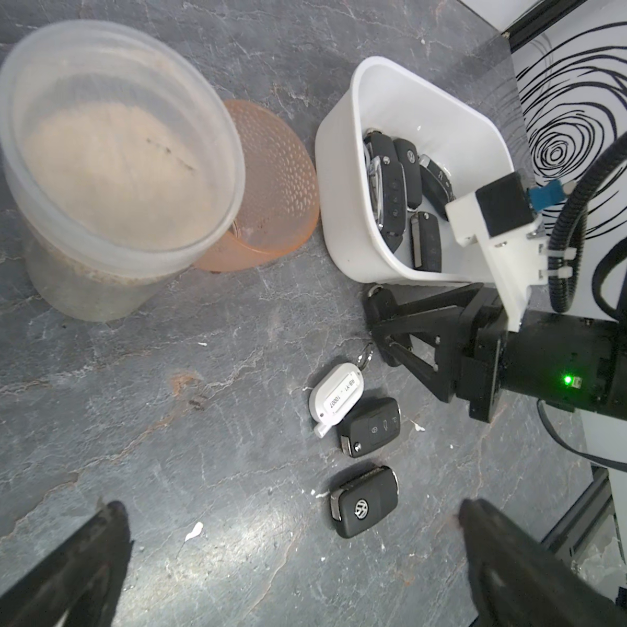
Query: What is the separation between the fingertips and the black badge key at pixel (x=362, y=501)? Use a full sentence.
Result: The straight-line distance between the gripper tips and the black badge key at pixel (x=362, y=501) is 19.4 cm.
Query: What is the separation between the fingertips and the larger translucent container at pixel (x=122, y=151)? Use a full sentence.
Result: The straight-line distance between the gripper tips and the larger translucent container at pixel (x=122, y=151) is 10.4 cm.
